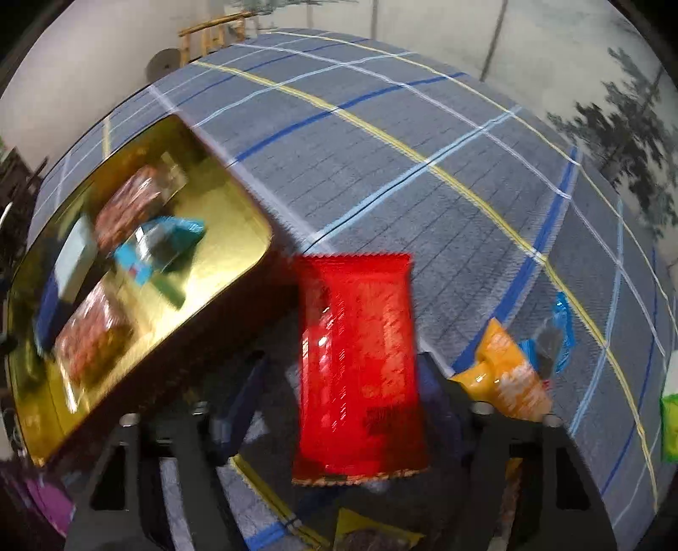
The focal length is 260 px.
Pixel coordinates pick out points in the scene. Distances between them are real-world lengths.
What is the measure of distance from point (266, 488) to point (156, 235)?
0.147 m

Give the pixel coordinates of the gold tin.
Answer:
[237,204]

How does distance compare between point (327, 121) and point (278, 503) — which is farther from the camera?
point (327, 121)

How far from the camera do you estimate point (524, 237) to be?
151 millimetres

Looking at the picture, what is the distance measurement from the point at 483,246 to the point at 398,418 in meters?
0.115

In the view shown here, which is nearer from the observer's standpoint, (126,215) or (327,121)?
(126,215)

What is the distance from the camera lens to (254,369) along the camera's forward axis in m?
0.094

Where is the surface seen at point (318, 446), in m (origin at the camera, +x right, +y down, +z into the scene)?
(-0.009, 0.067, 0.095)

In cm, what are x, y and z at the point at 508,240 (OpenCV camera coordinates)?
(11.4, -3.2, 14.9)

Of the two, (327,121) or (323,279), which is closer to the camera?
(323,279)

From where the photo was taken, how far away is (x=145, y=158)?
5.71 inches

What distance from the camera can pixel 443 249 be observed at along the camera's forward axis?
5.72 inches

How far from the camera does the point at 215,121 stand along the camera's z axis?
0.203 m

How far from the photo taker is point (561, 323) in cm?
10.8

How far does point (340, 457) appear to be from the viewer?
92mm

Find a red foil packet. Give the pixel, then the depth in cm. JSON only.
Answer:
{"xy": [358, 365], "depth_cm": 10.9}

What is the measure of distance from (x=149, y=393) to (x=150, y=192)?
0.133 meters

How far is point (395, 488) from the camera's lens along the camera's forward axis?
3.81 inches
